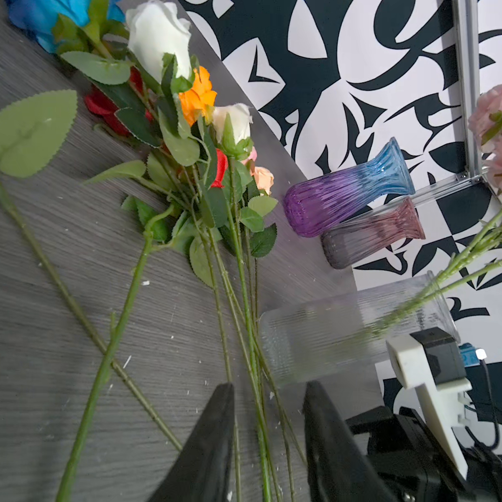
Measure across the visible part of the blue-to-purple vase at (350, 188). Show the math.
Actual span ≈ 21.8 cm
Opposite edges: (287, 216), (405, 164)
Span in the image = sqrt((405 - 287)^2 + (216 - 164)^2) = 129 px
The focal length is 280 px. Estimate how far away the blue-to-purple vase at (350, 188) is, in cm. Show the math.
Depth = focal length * actual span / span in the image = 280 * 21.8 / 129 = 47.3 cm
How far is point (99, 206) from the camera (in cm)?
21.7
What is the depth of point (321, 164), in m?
0.797
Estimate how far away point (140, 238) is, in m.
0.241
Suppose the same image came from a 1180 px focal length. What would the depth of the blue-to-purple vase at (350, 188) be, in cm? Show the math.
Depth = focal length * actual span / span in the image = 1180 * 21.8 / 129 = 199.4 cm
